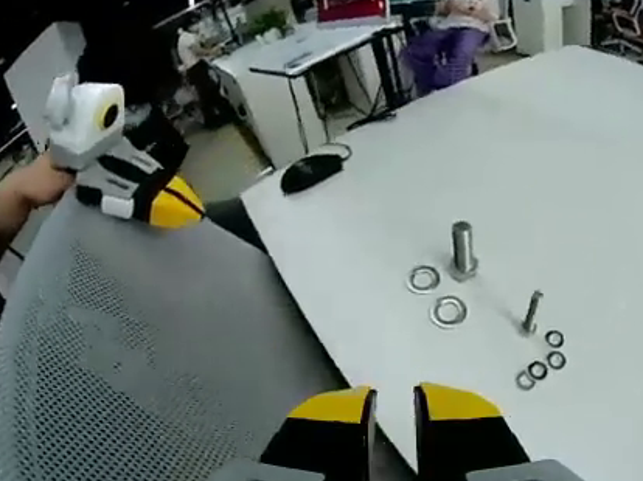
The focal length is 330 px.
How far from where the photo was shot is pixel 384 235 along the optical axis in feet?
1.332

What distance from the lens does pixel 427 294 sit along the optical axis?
1.059 feet

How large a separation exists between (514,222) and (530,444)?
256 mm

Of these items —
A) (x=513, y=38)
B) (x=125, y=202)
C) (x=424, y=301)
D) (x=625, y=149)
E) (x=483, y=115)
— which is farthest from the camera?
(x=513, y=38)

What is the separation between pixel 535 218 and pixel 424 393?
33.3cm

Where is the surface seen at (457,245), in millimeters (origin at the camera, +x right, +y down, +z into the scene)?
(128, 5, 292)

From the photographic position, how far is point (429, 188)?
0.440 meters

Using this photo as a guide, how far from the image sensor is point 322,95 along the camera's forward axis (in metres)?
2.740

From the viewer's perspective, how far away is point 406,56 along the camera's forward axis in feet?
7.234

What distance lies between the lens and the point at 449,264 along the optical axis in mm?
338

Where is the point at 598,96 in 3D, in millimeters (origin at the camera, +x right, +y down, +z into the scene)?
(587, -326, 474)

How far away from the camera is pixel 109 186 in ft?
0.834

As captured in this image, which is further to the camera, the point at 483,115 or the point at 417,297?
the point at 483,115

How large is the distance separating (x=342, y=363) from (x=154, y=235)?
230mm

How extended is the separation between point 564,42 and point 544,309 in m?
4.238

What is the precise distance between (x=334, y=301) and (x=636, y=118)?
669 mm

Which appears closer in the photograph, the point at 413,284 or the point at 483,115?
the point at 413,284

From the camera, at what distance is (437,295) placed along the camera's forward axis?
0.317m

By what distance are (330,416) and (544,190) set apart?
0.418 metres

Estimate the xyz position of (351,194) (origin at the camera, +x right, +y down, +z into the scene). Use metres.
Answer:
(0.045, -0.069, 0.491)

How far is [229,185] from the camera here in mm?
2585

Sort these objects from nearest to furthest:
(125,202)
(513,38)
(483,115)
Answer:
(125,202)
(483,115)
(513,38)

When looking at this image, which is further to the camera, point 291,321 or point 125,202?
point 291,321
